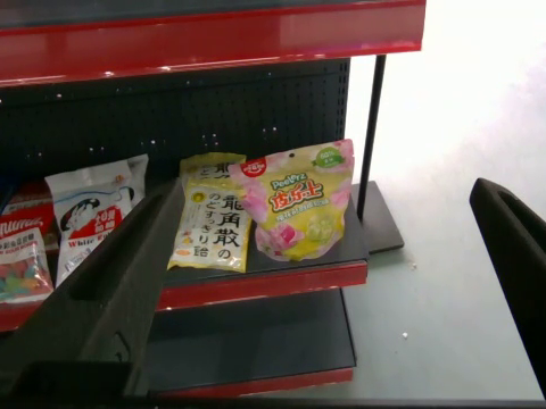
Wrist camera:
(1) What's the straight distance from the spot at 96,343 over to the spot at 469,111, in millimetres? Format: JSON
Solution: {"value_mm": 1769}
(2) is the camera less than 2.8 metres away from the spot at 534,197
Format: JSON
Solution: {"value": true}
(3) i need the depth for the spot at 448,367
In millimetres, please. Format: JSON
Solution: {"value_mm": 999}
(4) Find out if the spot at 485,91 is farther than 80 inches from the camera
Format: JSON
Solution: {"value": false}
